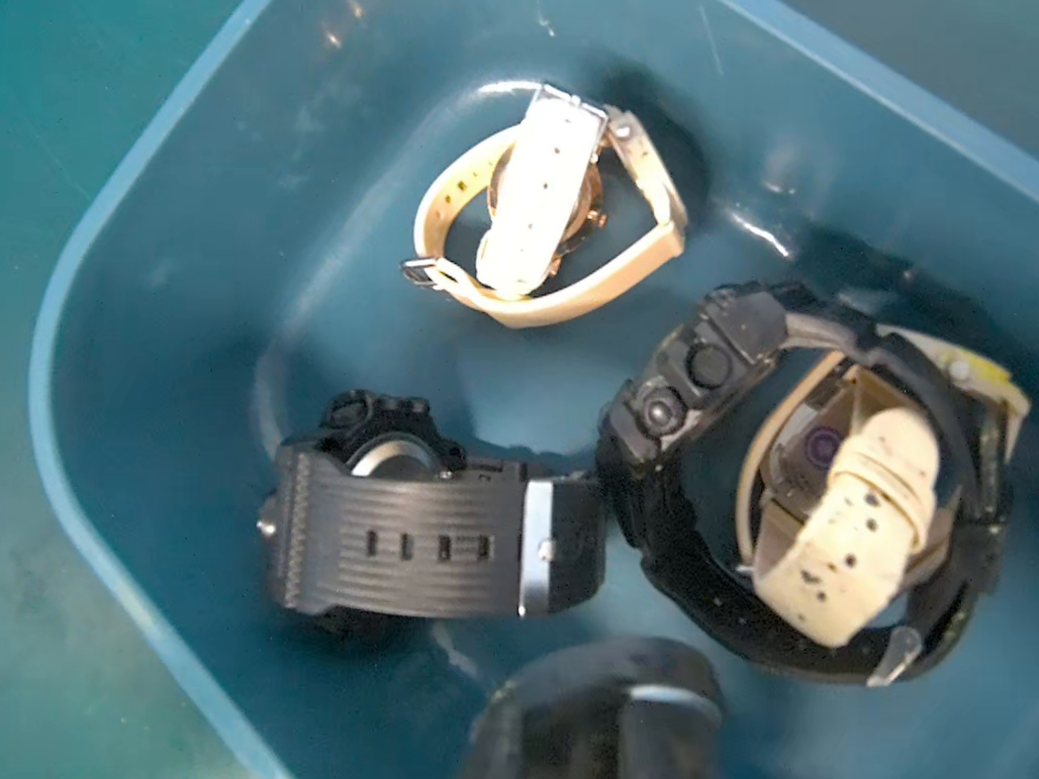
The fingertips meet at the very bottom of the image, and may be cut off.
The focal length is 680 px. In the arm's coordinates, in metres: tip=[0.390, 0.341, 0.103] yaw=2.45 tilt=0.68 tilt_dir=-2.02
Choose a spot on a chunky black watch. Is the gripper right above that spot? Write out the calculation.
Chunky black watch: at (398, 528)
Where the gripper would land: (588, 772)
Offset right in the picture ≈ -0.039 m
Offset up in the picture ≈ 0.031 m
Picture right, in the arm's axes = (cos(yaw), sin(yaw)) = (cos(2.45), sin(2.45)) = (-0.770, 0.638)
Picture up, in the arm's axes = (-sin(yaw), cos(yaw)) = (-0.638, -0.770)
Move = offset right × picture right + offset up × picture up = -0.039 × (-0.770, 0.638) + 0.031 × (-0.638, -0.770) = (0.010, -0.049) m
Target = tip + move = (0.390, 0.341) + (0.010, -0.049) = (0.400, 0.292) m
Length of the move = √(0.010² + (-0.049)²) = 0.050 m
Lined up (within 0.02 m)? 0.050 ≥ 0.02, so no
